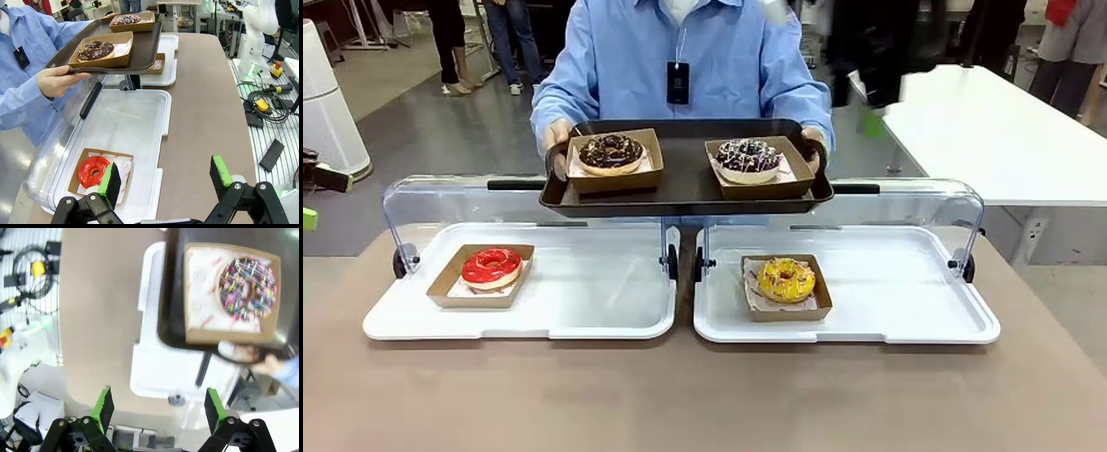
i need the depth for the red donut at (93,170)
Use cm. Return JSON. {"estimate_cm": 38.9}
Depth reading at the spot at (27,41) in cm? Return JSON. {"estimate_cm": 42.4}
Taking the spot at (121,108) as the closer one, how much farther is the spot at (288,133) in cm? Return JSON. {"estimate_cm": 9.2}
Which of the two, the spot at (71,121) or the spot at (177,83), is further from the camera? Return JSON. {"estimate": "spot at (177,83)"}
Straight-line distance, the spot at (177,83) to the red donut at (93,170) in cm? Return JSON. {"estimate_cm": 44.9}
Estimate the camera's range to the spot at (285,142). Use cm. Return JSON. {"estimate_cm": 61.3}
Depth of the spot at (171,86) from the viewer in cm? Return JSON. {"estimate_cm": 63.8}
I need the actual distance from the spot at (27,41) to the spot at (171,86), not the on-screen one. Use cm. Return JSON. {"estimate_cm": 55.0}
